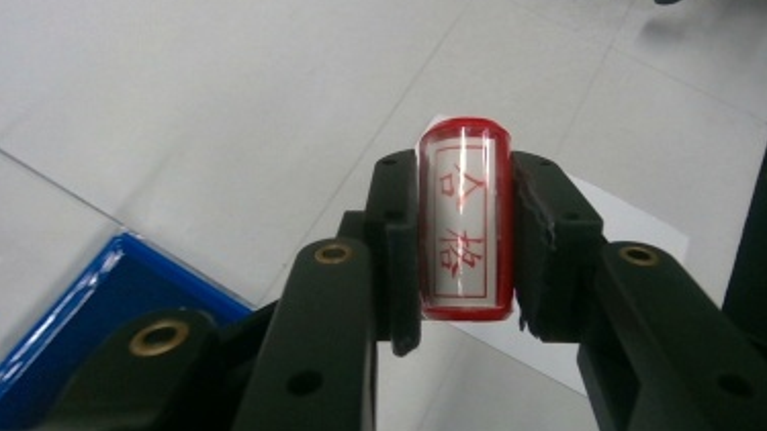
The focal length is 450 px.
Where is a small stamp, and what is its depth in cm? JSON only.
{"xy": [463, 225], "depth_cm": 10.1}
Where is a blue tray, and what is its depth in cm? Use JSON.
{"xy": [109, 301], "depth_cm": 19.0}
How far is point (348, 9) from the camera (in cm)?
27.2
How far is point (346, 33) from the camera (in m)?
0.27
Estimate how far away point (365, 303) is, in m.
0.07
